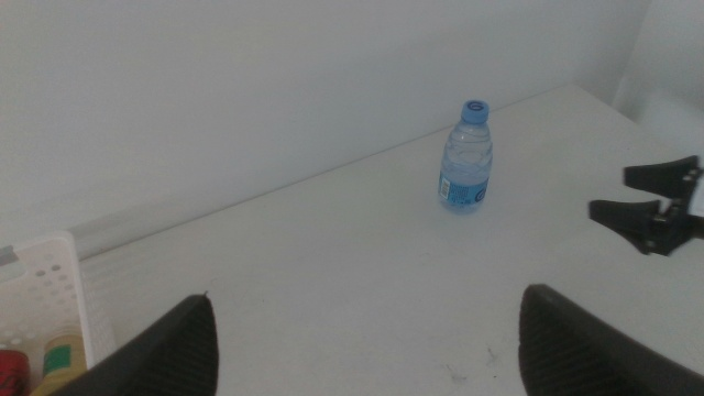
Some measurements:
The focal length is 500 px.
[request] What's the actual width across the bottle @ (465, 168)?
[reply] 6.1 cm.
